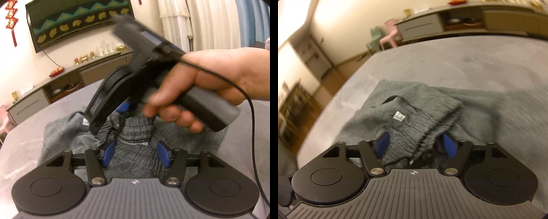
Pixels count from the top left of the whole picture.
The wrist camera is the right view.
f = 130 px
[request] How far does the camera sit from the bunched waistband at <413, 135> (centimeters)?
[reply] 14.6 centimeters or so.
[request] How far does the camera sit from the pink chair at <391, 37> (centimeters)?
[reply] 173.3 centimeters or so.
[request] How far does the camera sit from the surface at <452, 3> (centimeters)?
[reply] 105.4 centimeters or so.
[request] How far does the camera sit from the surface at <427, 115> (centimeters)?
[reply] 15.7 centimeters or so.
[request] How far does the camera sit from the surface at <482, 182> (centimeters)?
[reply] 5.0 centimeters or so.
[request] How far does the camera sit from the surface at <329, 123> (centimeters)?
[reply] 38.8 centimeters or so.
